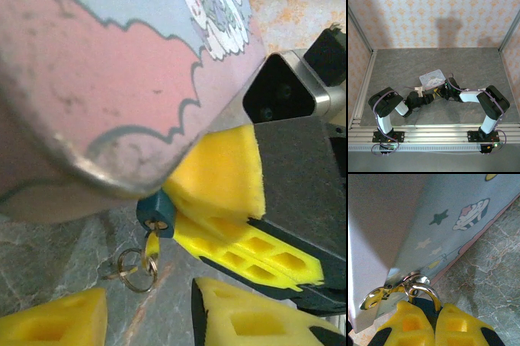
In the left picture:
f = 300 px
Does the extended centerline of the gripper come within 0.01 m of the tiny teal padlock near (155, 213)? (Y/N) N
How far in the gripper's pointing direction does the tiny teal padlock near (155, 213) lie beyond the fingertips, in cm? 1.4 cm
